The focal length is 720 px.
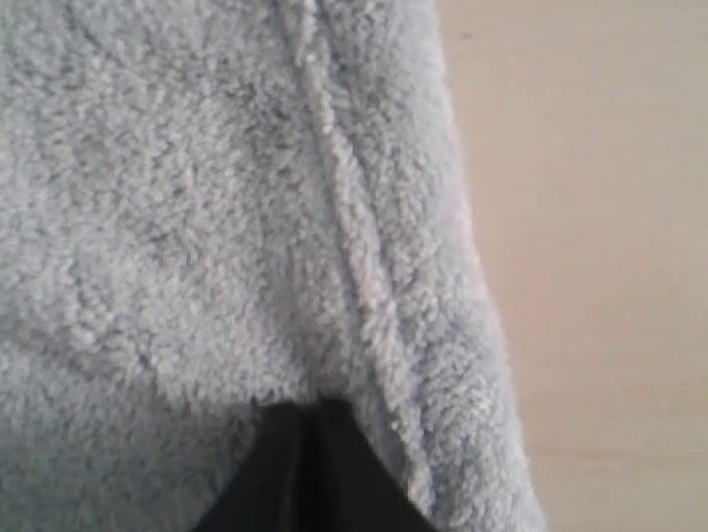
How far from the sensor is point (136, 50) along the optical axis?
102mm

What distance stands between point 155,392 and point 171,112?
4.2 centimetres

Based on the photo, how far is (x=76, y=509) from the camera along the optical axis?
0.363 ft

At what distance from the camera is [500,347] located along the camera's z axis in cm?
11.5

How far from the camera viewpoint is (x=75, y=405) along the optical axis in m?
0.107

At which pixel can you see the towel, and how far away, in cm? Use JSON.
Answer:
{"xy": [115, 166], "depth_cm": 10.3}

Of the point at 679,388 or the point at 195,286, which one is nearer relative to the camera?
the point at 195,286

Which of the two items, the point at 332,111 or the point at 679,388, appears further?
the point at 679,388

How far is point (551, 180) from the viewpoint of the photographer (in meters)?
0.115

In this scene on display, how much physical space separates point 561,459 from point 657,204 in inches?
1.78

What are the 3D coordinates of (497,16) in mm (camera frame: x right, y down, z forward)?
(21, -37, 109)

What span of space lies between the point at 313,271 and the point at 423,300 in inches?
0.67

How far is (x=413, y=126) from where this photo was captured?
4.16 inches

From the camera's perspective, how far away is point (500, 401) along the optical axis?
114 millimetres

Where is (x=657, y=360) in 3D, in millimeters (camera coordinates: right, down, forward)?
(51, 16, 125)

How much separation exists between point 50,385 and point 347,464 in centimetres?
4.7

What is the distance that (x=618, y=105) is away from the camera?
11.6 centimetres
